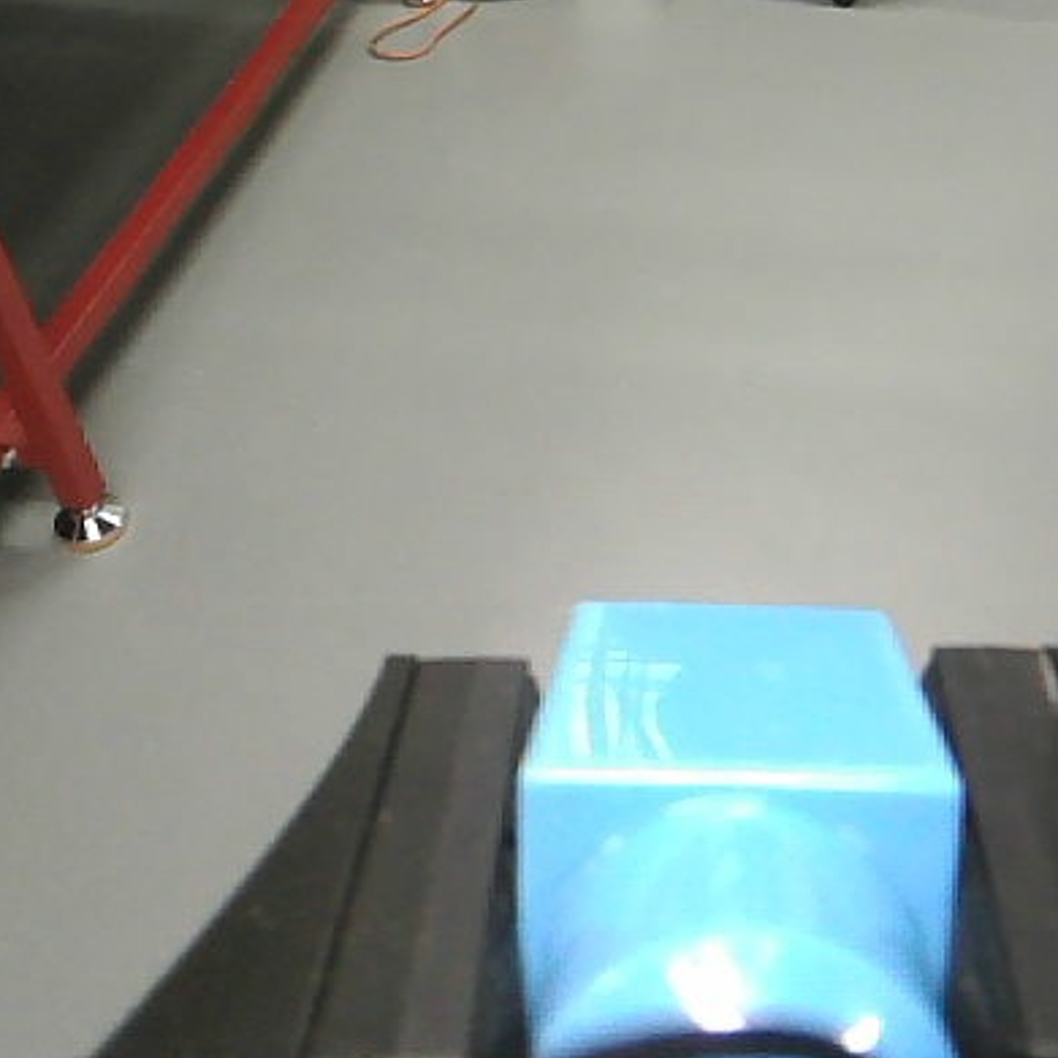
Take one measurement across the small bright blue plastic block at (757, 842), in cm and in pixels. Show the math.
True size ≈ 3.1 cm
Endpoints: (519, 840), (958, 845)
Apparent size = √((958 − 519)² + (845 − 840)²) = 439 px
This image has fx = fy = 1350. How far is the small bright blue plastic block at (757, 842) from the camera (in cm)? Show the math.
Distance = focal length × true size ÷ apparent size = 1350 × 3.1 ÷ 439 = 9.5 cm
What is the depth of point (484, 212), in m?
2.041
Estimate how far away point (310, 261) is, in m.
1.949
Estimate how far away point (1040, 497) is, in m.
1.637
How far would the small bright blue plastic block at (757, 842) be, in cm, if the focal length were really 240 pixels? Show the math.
Distance = focal length × true size ÷ apparent size = 240 × 3.1 ÷ 439 = 1.7 cm
